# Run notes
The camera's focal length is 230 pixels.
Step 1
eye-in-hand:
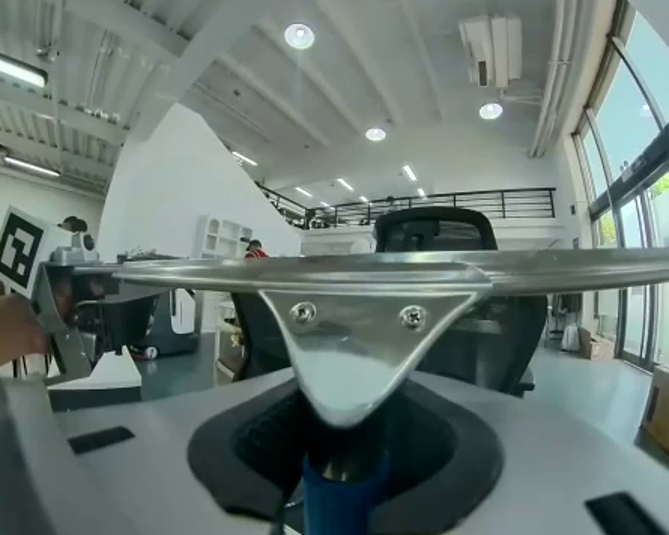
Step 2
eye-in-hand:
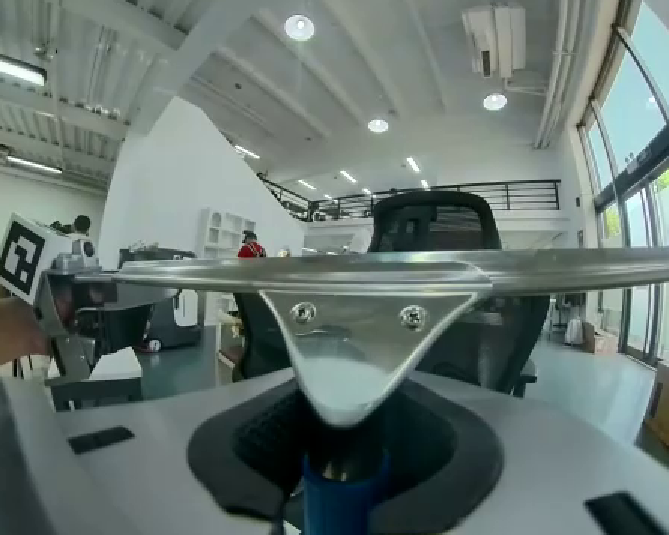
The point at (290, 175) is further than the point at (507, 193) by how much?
Roughly 2.87 metres
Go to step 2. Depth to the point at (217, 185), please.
Roughly 3.61 metres
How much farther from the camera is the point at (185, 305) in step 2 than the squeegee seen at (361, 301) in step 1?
2.20 metres
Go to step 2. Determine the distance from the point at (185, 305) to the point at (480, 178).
Roughly 6.39 metres
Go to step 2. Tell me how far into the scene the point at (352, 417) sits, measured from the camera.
Roughly 0.07 metres
